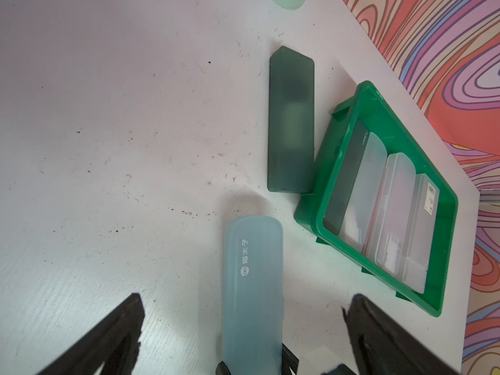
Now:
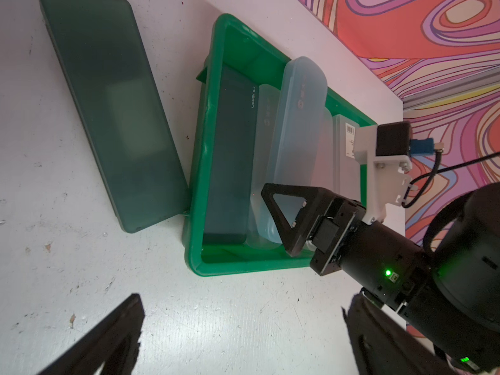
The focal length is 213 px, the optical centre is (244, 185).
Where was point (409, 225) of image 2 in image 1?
[472, 319]
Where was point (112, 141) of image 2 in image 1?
[283, 132]
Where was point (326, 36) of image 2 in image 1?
[420, 115]
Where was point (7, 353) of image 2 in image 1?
[201, 228]
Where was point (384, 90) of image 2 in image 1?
[464, 176]
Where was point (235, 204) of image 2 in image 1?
[337, 204]
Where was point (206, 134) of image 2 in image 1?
[342, 146]
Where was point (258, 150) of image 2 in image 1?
[359, 175]
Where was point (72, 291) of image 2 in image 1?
[235, 211]
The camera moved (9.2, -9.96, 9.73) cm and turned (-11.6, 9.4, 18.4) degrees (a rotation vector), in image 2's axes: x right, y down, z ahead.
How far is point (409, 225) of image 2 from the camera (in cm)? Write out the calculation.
In image 1: (472, 319)
Lens distortion: small, but non-square pixels can throw off triangulation
Depth by eye ≈ 68.5 cm
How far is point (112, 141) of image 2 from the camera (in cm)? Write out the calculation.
In image 1: (283, 132)
Lens distortion: small
Without the rotation = (283, 132) rotated by (11.6, -9.4, -18.4) degrees = (223, 80)
Shift in x = 223 − 112 = 111 px
Pixels from centre = 223 − 244 = -21 px
Depth = (focal length × move right − pixels from centre × move ahead) ÷ shift = (213 × 9.2 − (-21) × 9.73) ÷ 111 = (1959.6 − (-204.33)) ÷ 111 = 2163.93 ÷ 111 = 19.5 cm
